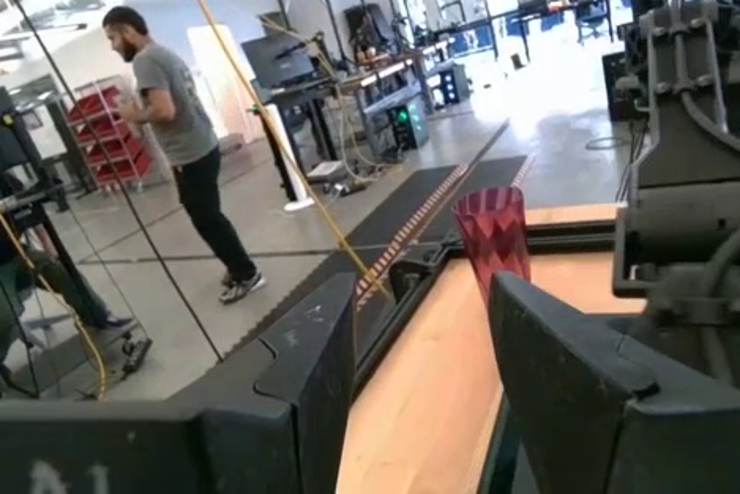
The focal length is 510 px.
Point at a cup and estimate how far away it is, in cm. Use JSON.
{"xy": [489, 212], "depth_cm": 62.5}
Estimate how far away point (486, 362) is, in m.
0.61
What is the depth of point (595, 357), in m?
0.07
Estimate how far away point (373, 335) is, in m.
0.70
